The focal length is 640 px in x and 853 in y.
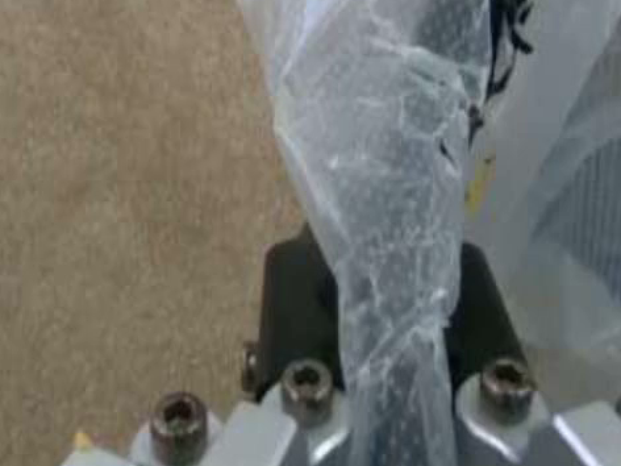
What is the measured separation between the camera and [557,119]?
15.3cm

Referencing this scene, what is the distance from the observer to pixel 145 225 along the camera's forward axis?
421 millimetres

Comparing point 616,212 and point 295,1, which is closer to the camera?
point 295,1

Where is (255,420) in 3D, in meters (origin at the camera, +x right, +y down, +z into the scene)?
(-0.007, 0.019, 0.089)

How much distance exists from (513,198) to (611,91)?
0.03m

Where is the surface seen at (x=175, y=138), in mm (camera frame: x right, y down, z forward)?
(-95, -50, 457)

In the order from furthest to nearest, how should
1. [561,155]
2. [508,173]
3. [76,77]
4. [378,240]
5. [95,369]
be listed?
1. [76,77]
2. [95,369]
3. [561,155]
4. [508,173]
5. [378,240]

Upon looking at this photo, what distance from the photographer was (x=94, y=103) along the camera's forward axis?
0.46 m

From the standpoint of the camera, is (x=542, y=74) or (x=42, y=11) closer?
(x=542, y=74)

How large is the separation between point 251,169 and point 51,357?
0.17m

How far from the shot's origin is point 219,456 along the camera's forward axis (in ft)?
0.28

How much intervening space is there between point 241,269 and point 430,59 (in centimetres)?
32.5

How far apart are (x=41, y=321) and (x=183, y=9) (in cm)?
22.8

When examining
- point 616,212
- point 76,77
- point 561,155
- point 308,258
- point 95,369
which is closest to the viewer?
point 308,258

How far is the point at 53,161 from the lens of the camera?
42.8 cm

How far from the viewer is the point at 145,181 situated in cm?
43.6

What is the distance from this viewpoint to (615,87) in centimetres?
17.0

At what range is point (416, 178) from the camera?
104mm

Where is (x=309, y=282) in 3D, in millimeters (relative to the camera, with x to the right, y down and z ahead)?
(0, 7, 123)

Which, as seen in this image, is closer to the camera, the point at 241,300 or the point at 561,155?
the point at 561,155

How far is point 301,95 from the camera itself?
11.2 centimetres

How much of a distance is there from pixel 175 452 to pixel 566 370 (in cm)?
18.7

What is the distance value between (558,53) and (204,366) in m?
0.29
